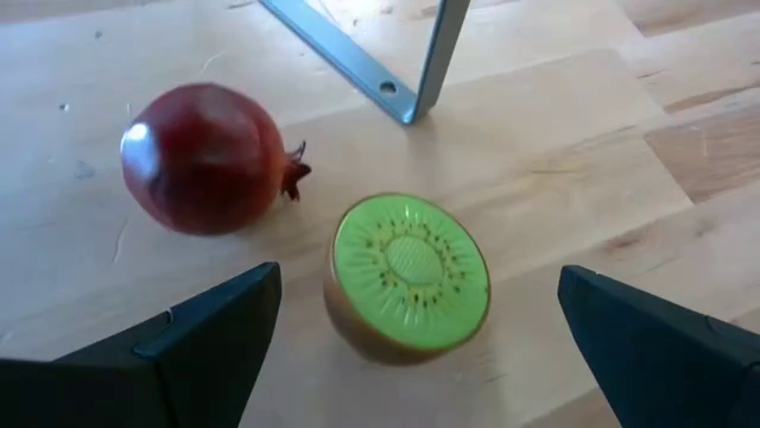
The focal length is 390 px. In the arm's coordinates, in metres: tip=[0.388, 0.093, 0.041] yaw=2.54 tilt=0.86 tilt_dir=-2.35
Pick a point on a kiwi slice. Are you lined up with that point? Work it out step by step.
Kiwi slice: at (407, 284)
Where the gripper would land if lowered vertically: (418, 284)
Gap right in the picture ≈ -0.005 m
Gap up in the picture ≈ -0.002 m
Picture right, in the arm's axes = (cos(yaw), sin(yaw)) = (cos(2.54), sin(2.54)) = (-0.824, 0.566)
Picture up, in the arm's axes = (-sin(yaw), cos(yaw)) = (-0.566, -0.824)
Move = gap right × picture right + gap up × picture up = -0.005 × (-0.824, 0.566) + (-0.002) × (-0.566, -0.824) = (0.005, -0.001) m
Goal = tip + move = (0.388, 0.093) + (0.005, -0.001) = (0.393, 0.092) m
Distance to move = √(0.005² + (-0.001)²) = 0.005 m
Lined up (within 0.02 m)? 0.005 < 0.02, so yes
